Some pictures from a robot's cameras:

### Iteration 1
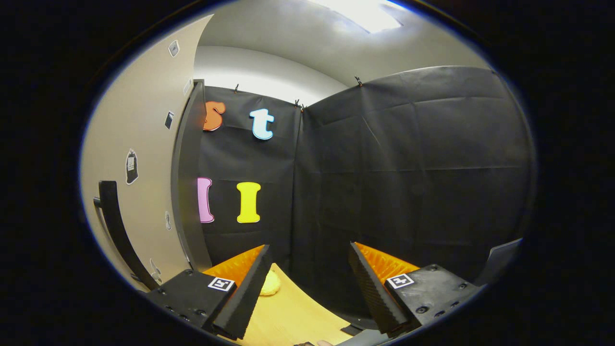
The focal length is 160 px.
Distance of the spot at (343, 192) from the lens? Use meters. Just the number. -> 0.834
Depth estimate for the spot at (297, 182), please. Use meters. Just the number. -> 1.121
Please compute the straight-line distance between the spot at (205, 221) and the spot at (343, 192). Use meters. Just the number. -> 0.842
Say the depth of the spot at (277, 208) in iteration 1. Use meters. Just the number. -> 1.046
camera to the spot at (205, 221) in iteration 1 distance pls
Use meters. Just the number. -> 0.734

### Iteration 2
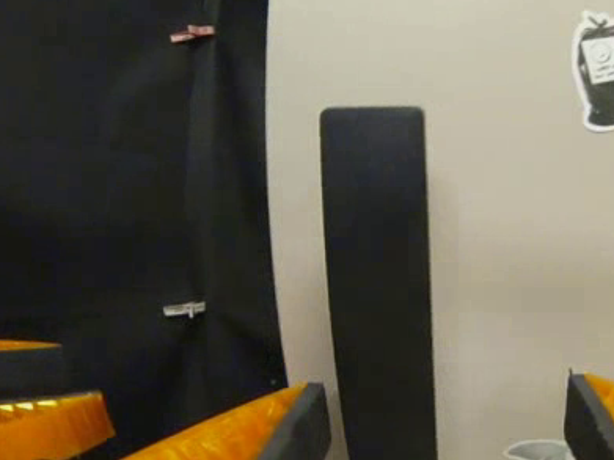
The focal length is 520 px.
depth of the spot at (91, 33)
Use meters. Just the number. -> 0.899
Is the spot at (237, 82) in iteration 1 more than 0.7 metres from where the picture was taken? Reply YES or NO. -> YES
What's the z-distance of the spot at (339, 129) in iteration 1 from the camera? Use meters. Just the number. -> 0.905
